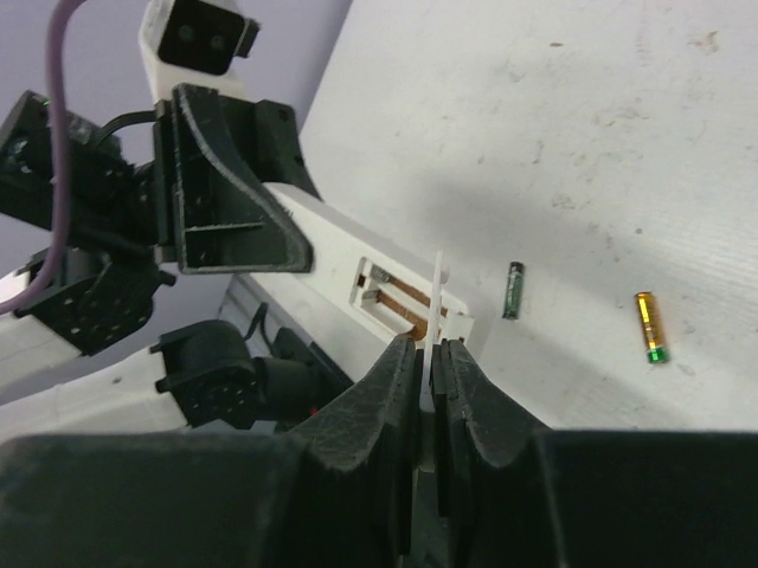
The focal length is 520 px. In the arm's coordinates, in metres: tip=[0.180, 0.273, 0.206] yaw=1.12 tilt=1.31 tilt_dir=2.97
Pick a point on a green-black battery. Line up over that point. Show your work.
Green-black battery: pixel (515, 277)
Spot straight below the gripper: (687, 396)
Error right in the image: about -0.108 m
Error up in the image: about 0.095 m
Image right, in the arm's axes = (cos(yaw), sin(yaw)) = (cos(1.12), sin(1.12)) = (0.436, 0.900)
Image up, in the arm's axes = (-sin(yaw), cos(yaw)) = (-0.900, 0.436)
Move = error right * image right + error up * image up = -0.108 * (0.436, 0.900) + 0.095 * (-0.900, 0.436) = (-0.133, -0.056) m
Target = tip + move = (0.180, 0.273) + (-0.133, -0.056) = (0.047, 0.217) m
Distance to move = sqrt((-0.133)^2 + (-0.056)^2) = 0.144 m
Lined up before moving (within 0.02 m)? 0.144 >= 0.02, so no
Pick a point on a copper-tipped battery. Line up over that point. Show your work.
Copper-tipped battery: pixel (644, 298)
Spot straight below the gripper: (687, 396)
Error right in the image: about -0.014 m
Error up in the image: about 0.059 m
Image right, in the arm's axes = (cos(yaw), sin(yaw)) = (cos(1.12), sin(1.12)) = (0.436, 0.900)
Image up, in the arm's axes = (-sin(yaw), cos(yaw)) = (-0.900, 0.436)
Move = error right * image right + error up * image up = -0.014 * (0.436, 0.900) + 0.059 * (-0.900, 0.436) = (-0.059, 0.013) m
Target = tip + move = (0.180, 0.273) + (-0.059, 0.013) = (0.121, 0.286) m
Distance to move = sqrt((-0.059)^2 + 0.013^2) = 0.060 m
Lined up before moving (within 0.02 m)? 0.060 >= 0.02, so no
